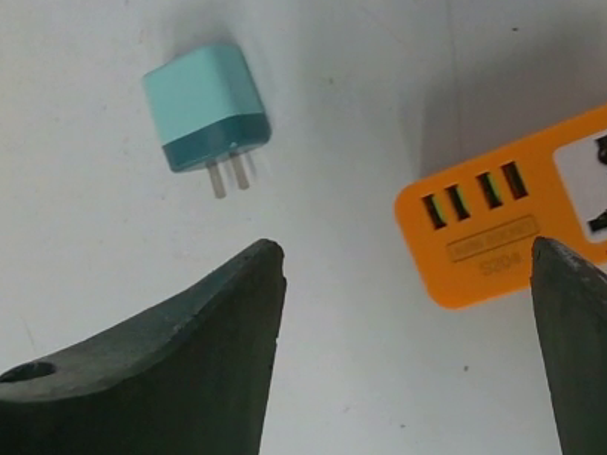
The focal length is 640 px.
Input: Need depth of the spot at 428,122 from the camera.
Output: 0.248 metres
Input: Work out how far the spot at 428,122 is from the spot at 192,277.
Output: 0.144 metres
Input: Would you say the spot at 388,214 sits under 0.13 metres away from the camera? Yes or no?
Output: no
Input: Find out if the spot at 192,277 is farther than 0.46 metres from the camera
Yes or no?
Output: no
